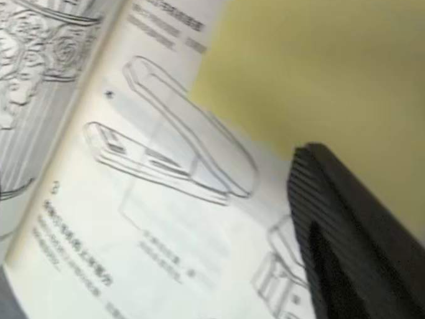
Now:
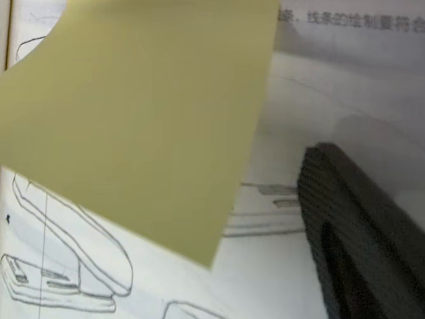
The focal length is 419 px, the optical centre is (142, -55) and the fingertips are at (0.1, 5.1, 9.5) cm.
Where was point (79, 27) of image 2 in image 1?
out of view
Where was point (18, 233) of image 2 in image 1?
[122, 111]
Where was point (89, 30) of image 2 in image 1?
out of view
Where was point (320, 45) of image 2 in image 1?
out of view
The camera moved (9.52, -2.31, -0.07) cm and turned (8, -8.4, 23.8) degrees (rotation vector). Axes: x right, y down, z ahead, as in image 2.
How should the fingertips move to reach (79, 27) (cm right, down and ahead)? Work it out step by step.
Match in image 1: out of view, so can't triangulate
Depth ≈ 14.5 cm
Right of the camera ≈ -2.2 cm
Down from the camera ≈ 2.6 cm
Offset = (right, down, depth) - fingertips = (-2.2, 2.6, 14.5) - (0.1, 5.1, 9.5) = (-2.3, -2.5, 5.0) cm
Between the fingers? no
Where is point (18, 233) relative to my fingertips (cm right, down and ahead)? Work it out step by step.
Match in image 1: (122, 111)
Lens distortion: small
Without the rotation = (122, 111) rotated by (-8, 8.4, -23.8) degrees = (270, 165)
Disparity in x = 270 - 18 = 252 px
Pixels from centre = 270 - 142 = 128 px
Depth = (focal length * move right - pixels from centre * move ahead) / disparity = (419 * 9.52 - 128 * (-0.07)) / 252 = (3988.88 - (-8.96)) / 252 = 3997.84 / 252 = 15.9 cm
Right of the camera ≈ -4.7 cm
Down from the camera ≈ 10.2 cm
Offset = (right, down, depth) - fingertips = (-4.7, 10.2, 15.9) - (0.1, 5.1, 9.5) = (-4.8, 5.1, 6.4) cm
Between the fingers? no
